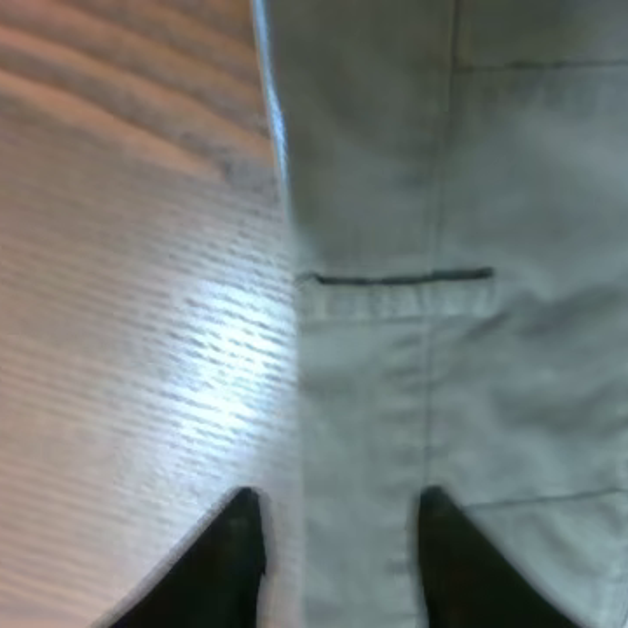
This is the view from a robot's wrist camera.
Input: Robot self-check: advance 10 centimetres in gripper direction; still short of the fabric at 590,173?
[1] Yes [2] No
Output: [2]
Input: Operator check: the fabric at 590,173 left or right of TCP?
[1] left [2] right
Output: [2]
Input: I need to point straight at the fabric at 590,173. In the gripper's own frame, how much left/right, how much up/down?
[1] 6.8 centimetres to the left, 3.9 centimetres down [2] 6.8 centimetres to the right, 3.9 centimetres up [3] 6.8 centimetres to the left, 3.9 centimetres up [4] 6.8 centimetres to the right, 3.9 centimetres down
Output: [2]
